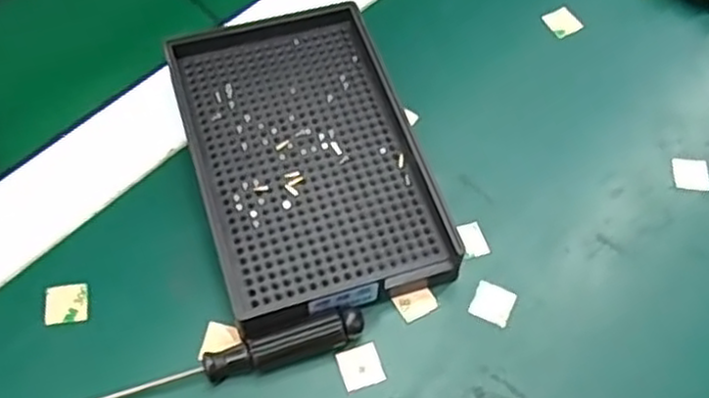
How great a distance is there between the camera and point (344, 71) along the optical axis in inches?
13.06

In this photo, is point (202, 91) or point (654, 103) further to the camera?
point (654, 103)

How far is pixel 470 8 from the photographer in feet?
1.241

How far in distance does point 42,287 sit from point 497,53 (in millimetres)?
234

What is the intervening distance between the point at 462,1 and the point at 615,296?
172 millimetres

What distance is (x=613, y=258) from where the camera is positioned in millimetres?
306

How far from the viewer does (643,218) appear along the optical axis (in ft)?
1.039

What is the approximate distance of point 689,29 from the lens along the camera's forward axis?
14.70 inches

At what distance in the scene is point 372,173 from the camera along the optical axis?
307 mm

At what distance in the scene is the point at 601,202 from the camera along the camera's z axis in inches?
12.59

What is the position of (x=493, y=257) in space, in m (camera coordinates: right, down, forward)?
(0.057, 0.024, 0.304)

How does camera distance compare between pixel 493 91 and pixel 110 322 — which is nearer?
pixel 110 322

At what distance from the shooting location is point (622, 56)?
36.5cm

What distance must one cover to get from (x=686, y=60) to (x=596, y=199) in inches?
3.98

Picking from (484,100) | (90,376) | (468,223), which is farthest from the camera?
(484,100)

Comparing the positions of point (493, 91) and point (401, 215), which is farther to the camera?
point (493, 91)

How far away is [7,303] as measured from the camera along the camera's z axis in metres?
0.286

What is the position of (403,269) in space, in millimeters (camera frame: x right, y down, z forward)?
(19, 27, 286)

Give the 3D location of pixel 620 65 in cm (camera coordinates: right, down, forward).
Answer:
(13.2, -6.6, 36.2)

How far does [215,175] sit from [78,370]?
9.0 cm

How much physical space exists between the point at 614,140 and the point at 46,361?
26.1 cm

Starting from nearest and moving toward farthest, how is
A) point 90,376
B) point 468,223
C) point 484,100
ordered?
point 90,376, point 468,223, point 484,100

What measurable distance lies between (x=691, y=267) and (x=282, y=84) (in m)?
0.191
